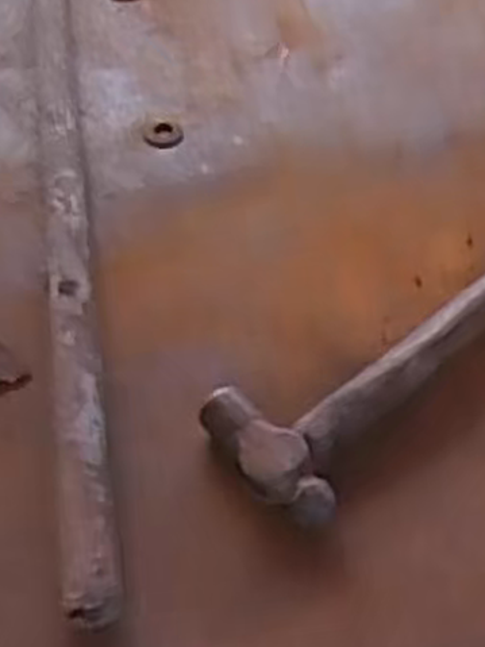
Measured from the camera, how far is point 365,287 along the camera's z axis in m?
0.621

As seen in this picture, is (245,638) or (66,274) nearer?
(245,638)

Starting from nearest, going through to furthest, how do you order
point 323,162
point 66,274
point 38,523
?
point 38,523
point 66,274
point 323,162

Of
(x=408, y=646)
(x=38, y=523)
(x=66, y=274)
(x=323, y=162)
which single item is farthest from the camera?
(x=323, y=162)

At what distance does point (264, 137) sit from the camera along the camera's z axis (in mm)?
705

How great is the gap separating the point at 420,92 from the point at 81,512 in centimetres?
39.7

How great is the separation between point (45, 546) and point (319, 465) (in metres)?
0.137

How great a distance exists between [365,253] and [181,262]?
0.112 m

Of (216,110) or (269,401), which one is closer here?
(269,401)

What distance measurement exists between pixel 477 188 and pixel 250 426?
0.246 meters

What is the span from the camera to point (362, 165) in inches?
27.21

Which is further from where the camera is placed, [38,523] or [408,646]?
[38,523]

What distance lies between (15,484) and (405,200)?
0.976 ft

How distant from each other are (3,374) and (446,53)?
0.395 meters

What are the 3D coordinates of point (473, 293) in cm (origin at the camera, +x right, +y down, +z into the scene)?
(13.0, -1.7, 57.9)

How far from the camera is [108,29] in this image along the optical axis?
79.6cm

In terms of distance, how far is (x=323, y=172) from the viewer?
687 mm

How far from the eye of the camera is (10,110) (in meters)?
0.736

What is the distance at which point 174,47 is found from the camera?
78.6cm

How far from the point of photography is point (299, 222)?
0.658m

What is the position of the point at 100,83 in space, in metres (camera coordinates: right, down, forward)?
(-0.099, -0.170, 0.751)

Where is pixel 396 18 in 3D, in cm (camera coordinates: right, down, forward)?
(11.6, -23.0, 77.9)

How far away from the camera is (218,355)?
594 mm
